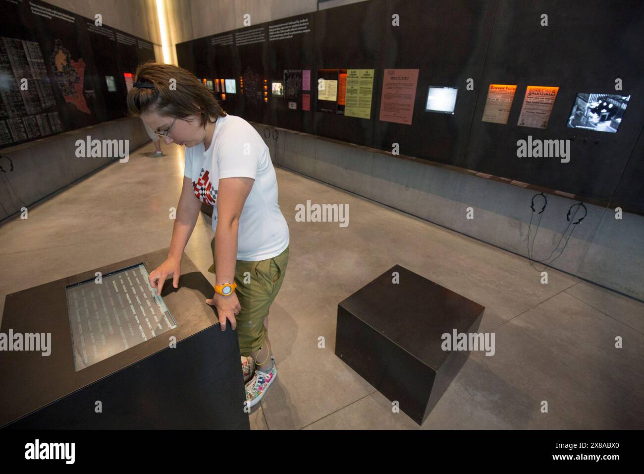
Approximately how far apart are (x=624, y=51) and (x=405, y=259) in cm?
233

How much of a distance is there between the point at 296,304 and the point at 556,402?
180cm

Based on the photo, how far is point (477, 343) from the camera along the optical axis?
7.07ft

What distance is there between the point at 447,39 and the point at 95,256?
14.0ft

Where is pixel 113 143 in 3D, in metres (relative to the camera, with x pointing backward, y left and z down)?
(-7.22, 4.94, -2.21)

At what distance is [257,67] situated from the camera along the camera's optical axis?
6.05 metres

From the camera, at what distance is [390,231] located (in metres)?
3.81

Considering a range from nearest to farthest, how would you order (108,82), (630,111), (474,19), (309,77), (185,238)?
(185,238) → (630,111) → (474,19) → (309,77) → (108,82)

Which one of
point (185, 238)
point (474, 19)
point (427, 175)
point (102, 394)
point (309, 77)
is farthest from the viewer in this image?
point (309, 77)

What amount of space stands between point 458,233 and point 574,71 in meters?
1.89

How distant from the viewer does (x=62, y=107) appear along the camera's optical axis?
4715mm

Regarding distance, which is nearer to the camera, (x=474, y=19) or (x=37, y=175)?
(x=474, y=19)

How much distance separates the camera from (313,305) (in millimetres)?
2535

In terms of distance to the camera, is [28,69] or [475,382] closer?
[475,382]

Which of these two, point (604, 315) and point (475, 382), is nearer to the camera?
point (475, 382)

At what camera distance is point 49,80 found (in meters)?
4.43

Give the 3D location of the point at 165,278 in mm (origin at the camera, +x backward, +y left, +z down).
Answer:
(-1223, 626, 168)

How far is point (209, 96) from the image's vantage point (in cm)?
116

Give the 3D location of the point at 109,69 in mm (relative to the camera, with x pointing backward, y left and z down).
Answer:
(-6367, 4435, -3496)

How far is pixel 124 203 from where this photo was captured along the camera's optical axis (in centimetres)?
451

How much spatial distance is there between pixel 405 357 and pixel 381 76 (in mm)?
3570

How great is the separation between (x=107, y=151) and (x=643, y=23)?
28.1 feet

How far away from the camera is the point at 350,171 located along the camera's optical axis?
503 cm
